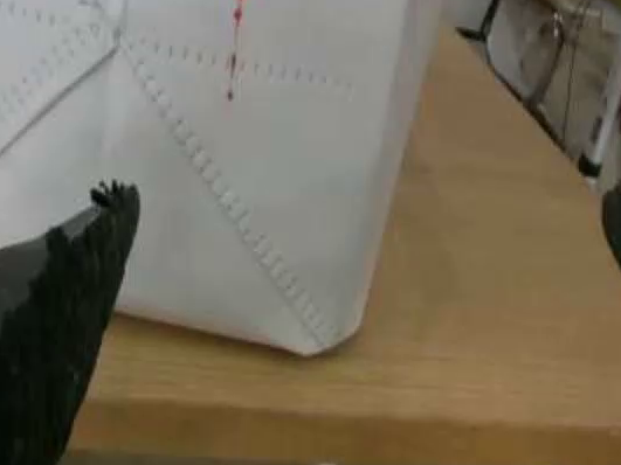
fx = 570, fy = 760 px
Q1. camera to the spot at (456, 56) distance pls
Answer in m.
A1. Close to 0.648 meters.

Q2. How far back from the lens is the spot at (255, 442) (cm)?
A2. I'd estimate 24.2 centimeters.

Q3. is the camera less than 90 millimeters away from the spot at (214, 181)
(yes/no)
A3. No

